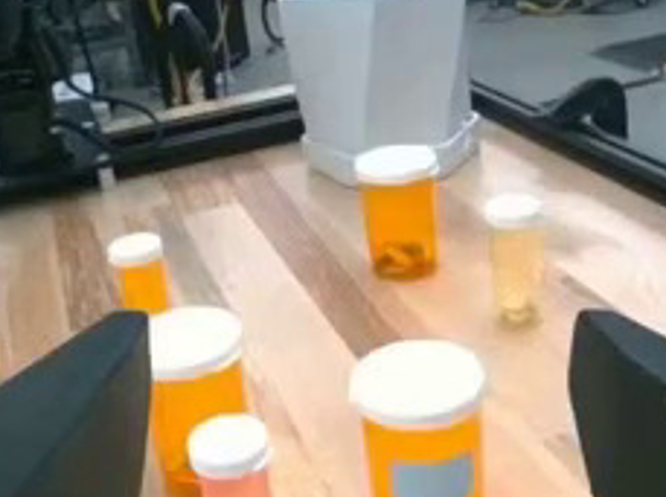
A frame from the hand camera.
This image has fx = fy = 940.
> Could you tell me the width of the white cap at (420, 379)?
I'd estimate 45 mm.
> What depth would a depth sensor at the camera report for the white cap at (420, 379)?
Approximately 317 mm.
